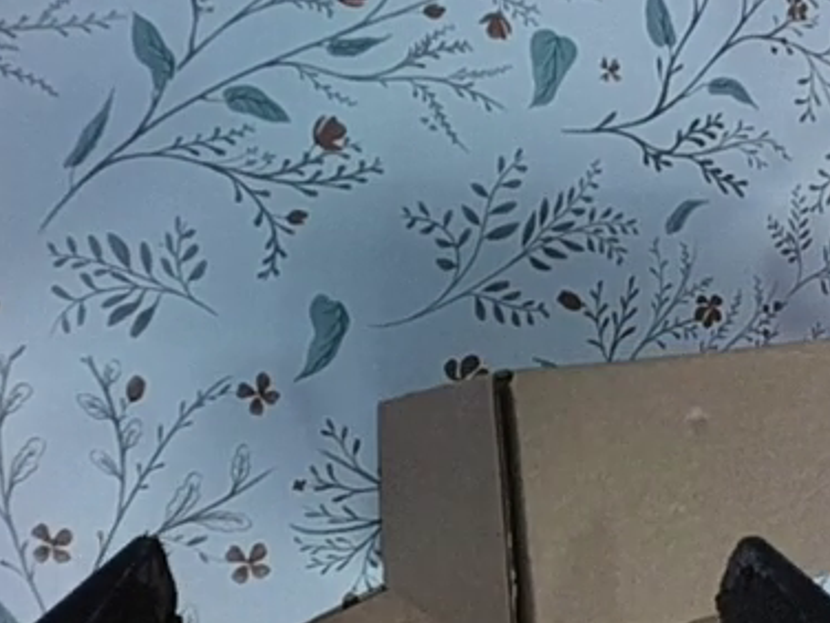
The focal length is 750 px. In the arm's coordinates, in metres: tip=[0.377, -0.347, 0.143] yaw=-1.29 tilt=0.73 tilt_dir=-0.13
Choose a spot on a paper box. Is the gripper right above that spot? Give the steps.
Paper box: at (568, 509)
Where the gripper would land: (298, 462)
Gap right in the picture ≈ 0.038 m
Gap up in the picture ≈ 0.002 m
Picture right, in the arm's axes = (cos(yaw), sin(yaw)) = (cos(-1.29), sin(-1.29)) = (0.277, -0.961)
Picture up, in the arm's axes = (-sin(yaw), cos(yaw)) = (0.961, 0.277)
Move = gap right * picture right + gap up * picture up = 0.038 * (0.277, -0.961) + 0.002 * (0.961, 0.277) = (0.012, -0.036) m
Target = tip + move = (0.377, -0.347) + (0.012, -0.036) = (0.389, -0.383) m
Distance to move = sqrt(0.012^2 + (-0.036)^2) = 0.038 m
Lined up (within 0.02 m)? 0.038 >= 0.02, so no
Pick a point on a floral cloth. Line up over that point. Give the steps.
Floral cloth: at (254, 58)
Where the gripper would land: (298, 462)
Gap right in the picture ≈ -0.020 m
Gap up in the picture ≈ 0.132 m
Picture right, in the arm's axes = (cos(yaw), sin(yaw)) = (cos(-1.29), sin(-1.29)) = (0.277, -0.961)
Picture up, in the arm's axes = (-sin(yaw), cos(yaw)) = (0.961, 0.277)
Move = gap right * picture right + gap up * picture up = -0.020 * (0.277, -0.961) + 0.132 * (0.961, 0.277) = (0.121, 0.056) m
Target = tip + move = (0.377, -0.347) + (0.121, 0.056) = (0.498, -0.291) m
Distance to move = sqrt(0.121^2 + 0.056^2) = 0.133 m
Lined up already (within 0.02 m)? 0.133 >= 0.02, so no
